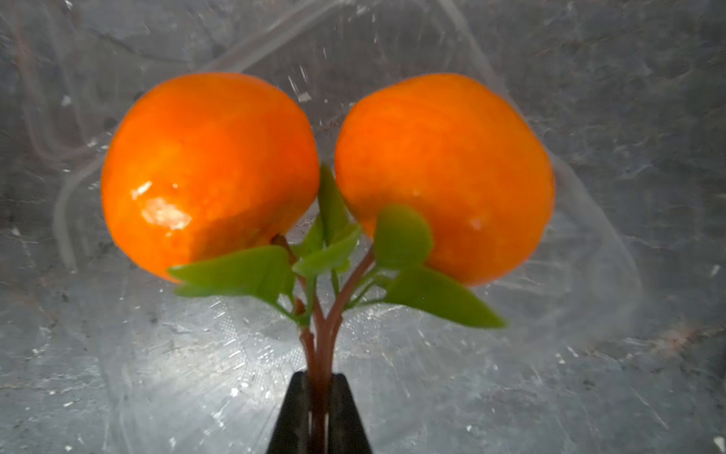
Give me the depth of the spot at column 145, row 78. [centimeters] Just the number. 14.7
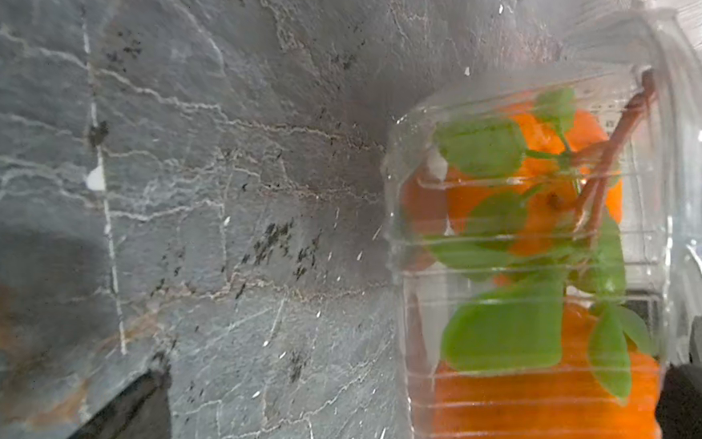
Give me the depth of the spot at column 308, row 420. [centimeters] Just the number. 19.4
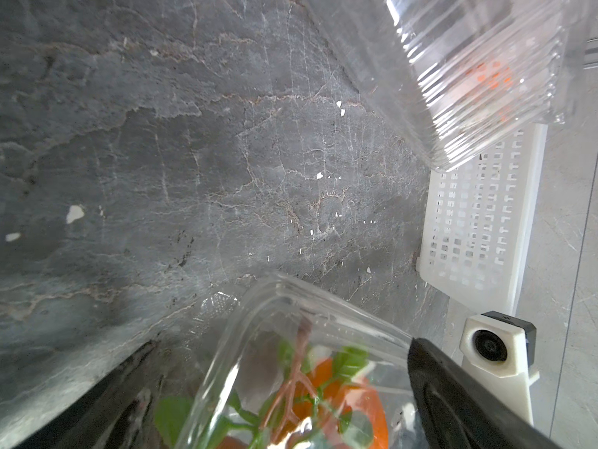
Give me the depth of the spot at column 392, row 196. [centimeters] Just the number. 27.8
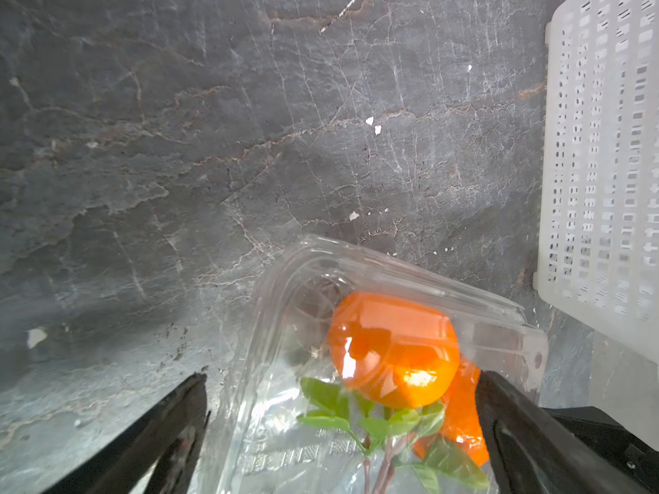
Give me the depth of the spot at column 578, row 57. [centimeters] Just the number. 22.8
